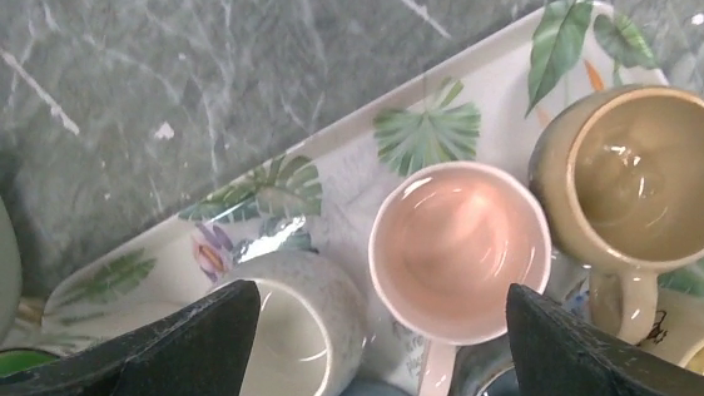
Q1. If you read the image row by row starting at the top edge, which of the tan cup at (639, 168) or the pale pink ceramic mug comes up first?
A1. the tan cup

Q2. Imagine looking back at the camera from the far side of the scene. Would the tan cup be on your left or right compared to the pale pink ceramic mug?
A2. left

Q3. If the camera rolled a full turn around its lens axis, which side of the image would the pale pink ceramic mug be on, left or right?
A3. right

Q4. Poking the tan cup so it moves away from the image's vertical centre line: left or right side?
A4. left

